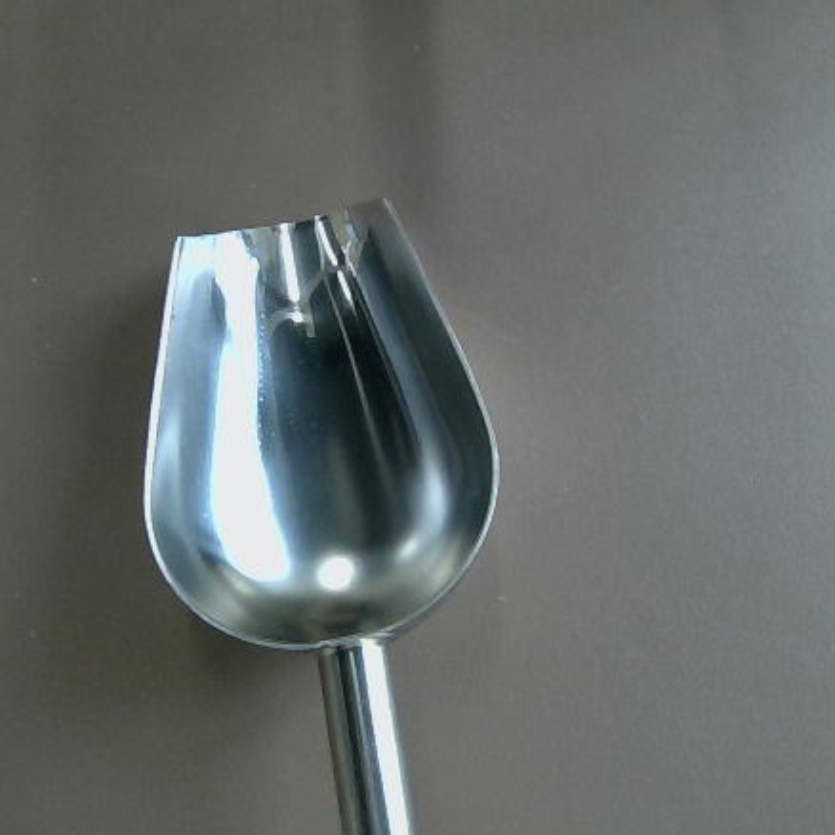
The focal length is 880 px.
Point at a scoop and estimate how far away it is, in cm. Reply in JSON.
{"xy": [321, 466], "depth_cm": 25.7}
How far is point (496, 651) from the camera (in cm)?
26.8
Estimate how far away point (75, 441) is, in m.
0.29
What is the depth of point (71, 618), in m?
0.28
